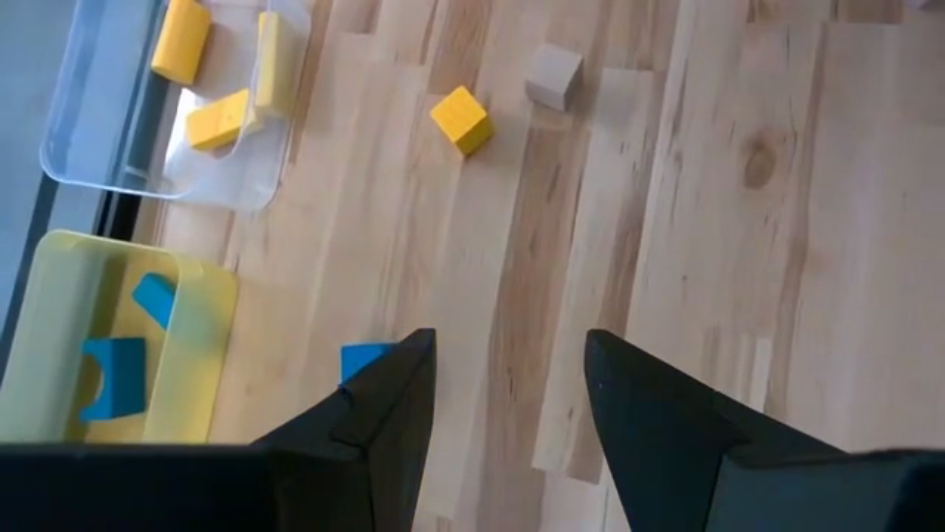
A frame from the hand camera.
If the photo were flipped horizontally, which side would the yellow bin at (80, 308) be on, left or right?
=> right
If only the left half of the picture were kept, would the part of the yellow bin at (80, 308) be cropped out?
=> no
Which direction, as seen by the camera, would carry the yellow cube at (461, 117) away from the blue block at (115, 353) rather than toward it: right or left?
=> right
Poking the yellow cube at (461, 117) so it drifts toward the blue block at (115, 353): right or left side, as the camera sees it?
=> right
